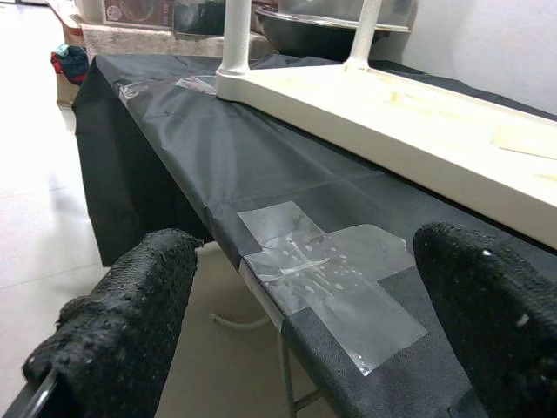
The actual distance between the spot at pixel (110, 27) and the spot at pixel (103, 370) is close to 115 cm.
In camera coordinates, the spot at pixel (110, 27) has a depth of 97 cm.
Looking at the spot at pixel (499, 356) and the spot at pixel (418, 112), what sits nearer the lens is the spot at pixel (499, 356).
By my estimate, the spot at pixel (103, 370) is 6 cm from the camera.
The scene depth at the spot at pixel (239, 214) is 29 cm.
The spot at pixel (345, 168) lies at roughly 40 cm from the camera.
In camera coordinates, the spot at pixel (353, 225) has a depth of 30 cm.
The vector from the spot at pixel (239, 214) to the spot at pixel (353, 225) has a length of 10 cm.
